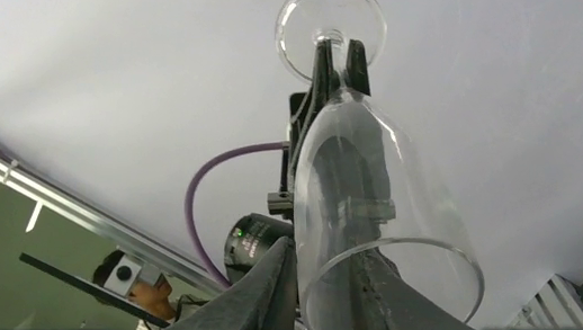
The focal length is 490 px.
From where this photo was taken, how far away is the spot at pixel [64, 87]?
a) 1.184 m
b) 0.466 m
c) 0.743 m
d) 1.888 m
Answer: c
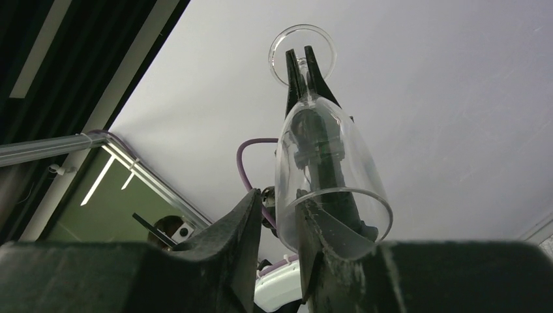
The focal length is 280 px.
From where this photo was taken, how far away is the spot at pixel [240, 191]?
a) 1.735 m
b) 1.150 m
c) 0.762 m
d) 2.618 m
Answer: c
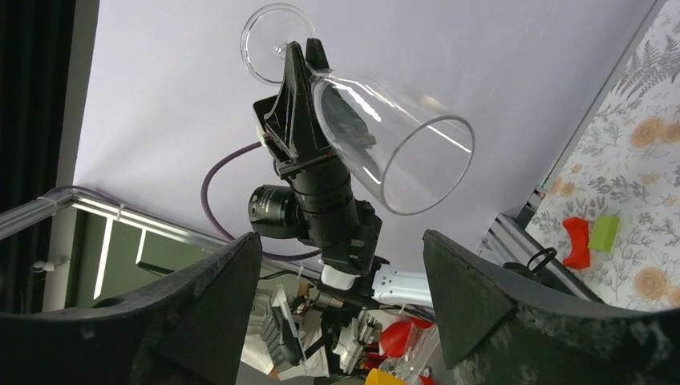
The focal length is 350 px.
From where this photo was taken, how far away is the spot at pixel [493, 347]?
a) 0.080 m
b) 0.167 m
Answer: a
